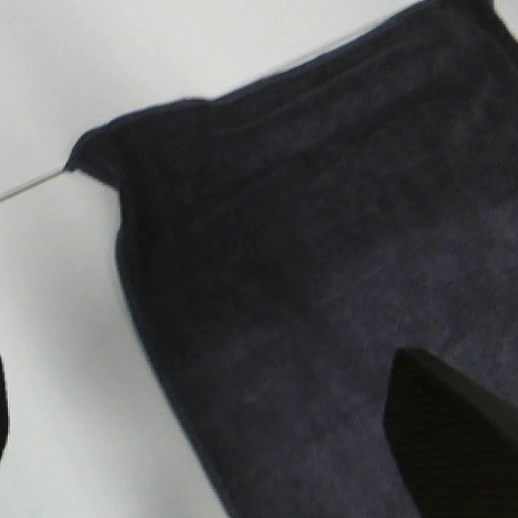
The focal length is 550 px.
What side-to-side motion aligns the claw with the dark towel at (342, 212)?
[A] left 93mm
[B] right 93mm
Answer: B
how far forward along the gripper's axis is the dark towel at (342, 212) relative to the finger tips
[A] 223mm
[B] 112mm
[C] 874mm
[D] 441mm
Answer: A
